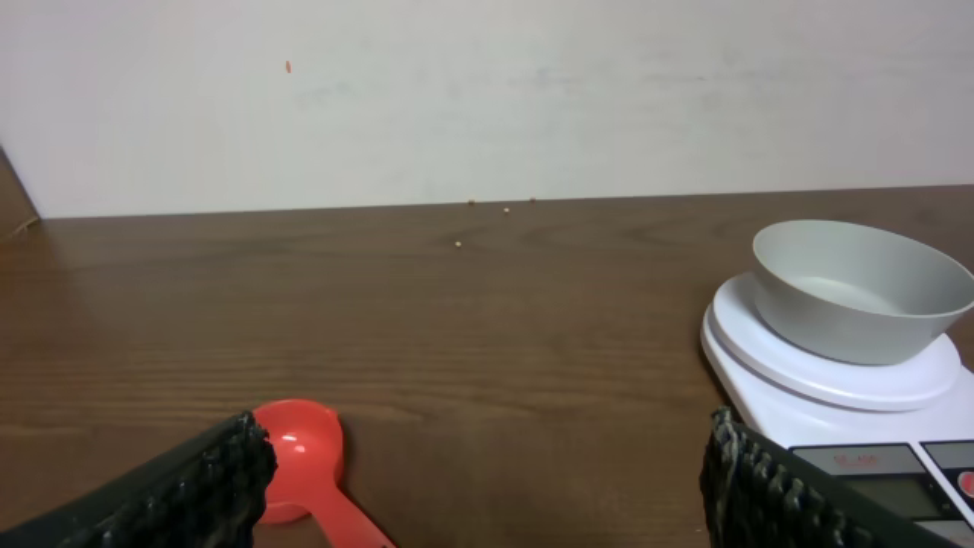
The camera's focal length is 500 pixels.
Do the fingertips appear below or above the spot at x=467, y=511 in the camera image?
The fingertips appear above the spot at x=467, y=511 in the camera image.
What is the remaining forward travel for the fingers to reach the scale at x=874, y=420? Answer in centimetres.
About 14.2 centimeters.
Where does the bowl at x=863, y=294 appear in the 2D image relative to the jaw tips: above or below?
In the 2D image, the bowl at x=863, y=294 is above the jaw tips.
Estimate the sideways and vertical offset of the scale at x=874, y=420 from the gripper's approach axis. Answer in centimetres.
It's 21.6 centimeters to the right and 12.3 centimeters down in the gripper's frame.
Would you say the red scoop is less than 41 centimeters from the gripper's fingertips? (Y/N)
Y
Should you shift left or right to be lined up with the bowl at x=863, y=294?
Right, I think.
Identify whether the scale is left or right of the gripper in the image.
Looks like right.
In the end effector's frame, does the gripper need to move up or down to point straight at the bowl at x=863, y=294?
In gripper coordinates, pointing straight at the bowl at x=863, y=294 requires the gripper to move down.
